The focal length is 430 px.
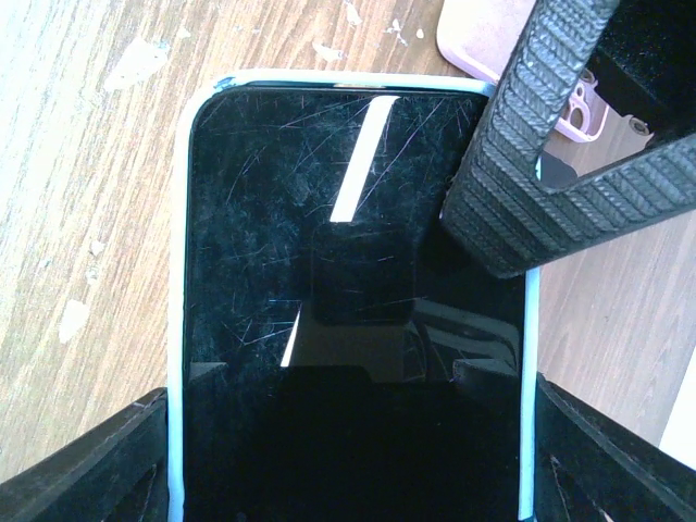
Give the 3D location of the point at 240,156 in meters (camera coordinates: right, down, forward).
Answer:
(-0.022, -0.021, 0.084)

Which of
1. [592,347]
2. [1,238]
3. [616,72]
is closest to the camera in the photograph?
[616,72]

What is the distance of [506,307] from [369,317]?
0.091ft

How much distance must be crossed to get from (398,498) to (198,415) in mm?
43

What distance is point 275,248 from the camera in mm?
84

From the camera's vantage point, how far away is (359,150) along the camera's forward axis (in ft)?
0.28

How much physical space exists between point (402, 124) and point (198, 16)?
14.4 centimetres

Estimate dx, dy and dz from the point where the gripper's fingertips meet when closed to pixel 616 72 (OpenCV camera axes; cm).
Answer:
(6.7, -8.1, 1.1)

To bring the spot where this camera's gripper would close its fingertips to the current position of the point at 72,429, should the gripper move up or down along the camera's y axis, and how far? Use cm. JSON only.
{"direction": "down", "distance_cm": 4.1}

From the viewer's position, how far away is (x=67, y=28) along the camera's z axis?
161 mm

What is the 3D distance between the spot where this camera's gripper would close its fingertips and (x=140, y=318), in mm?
136

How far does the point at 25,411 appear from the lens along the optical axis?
17.8cm

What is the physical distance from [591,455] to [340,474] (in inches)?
1.79

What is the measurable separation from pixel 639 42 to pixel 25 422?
0.25 meters

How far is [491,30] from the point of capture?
0.820 ft

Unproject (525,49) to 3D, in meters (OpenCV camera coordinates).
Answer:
(0.026, -0.031, 0.061)

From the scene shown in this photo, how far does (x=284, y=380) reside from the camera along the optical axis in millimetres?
83

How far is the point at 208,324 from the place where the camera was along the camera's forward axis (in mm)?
83

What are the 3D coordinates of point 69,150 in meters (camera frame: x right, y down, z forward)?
(-0.112, -0.045, 0.169)

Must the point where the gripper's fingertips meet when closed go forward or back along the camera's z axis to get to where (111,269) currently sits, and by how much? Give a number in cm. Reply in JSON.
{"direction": "forward", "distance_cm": 8.8}

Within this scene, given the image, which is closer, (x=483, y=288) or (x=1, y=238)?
(x=483, y=288)

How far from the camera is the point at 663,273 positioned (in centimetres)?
39.5

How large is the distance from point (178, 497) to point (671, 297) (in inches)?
18.81

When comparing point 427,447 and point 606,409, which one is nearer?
point 427,447

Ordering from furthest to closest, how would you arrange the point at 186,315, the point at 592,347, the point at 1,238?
the point at 592,347
the point at 1,238
the point at 186,315

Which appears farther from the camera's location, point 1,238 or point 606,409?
point 606,409

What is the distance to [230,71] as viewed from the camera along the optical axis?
19.1 centimetres
